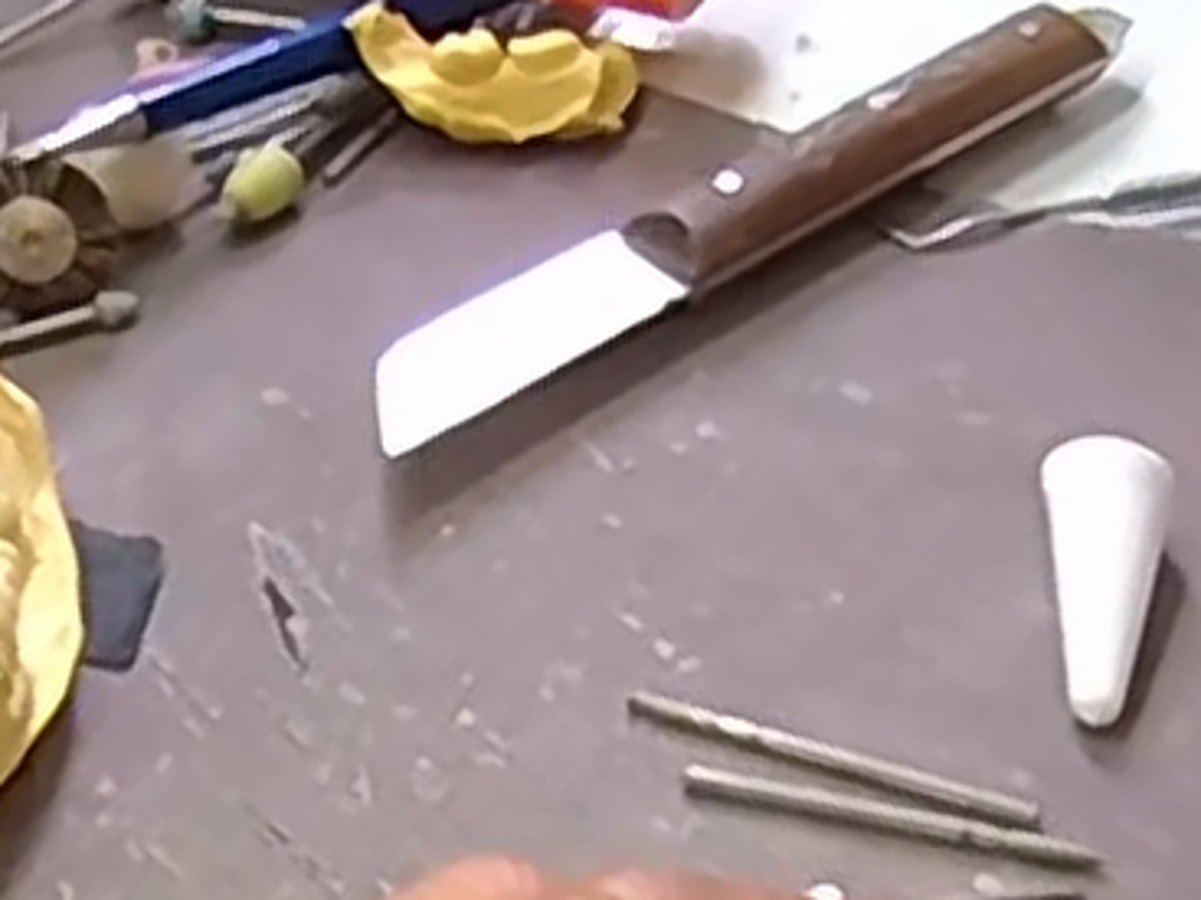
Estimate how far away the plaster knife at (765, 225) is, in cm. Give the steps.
Opposite edges: (377, 412), (1116, 14)
True size parallel to the image plane ≈ 12.0 cm
Apparent size = sqrt((1116 - 377)^2 + (412 - 14)^2) = 839 px
Focal length ≈ 2160 px
Distance from the camera = focal length * true size / apparent size = 2160 * 12.0 / 839 = 30.9 cm
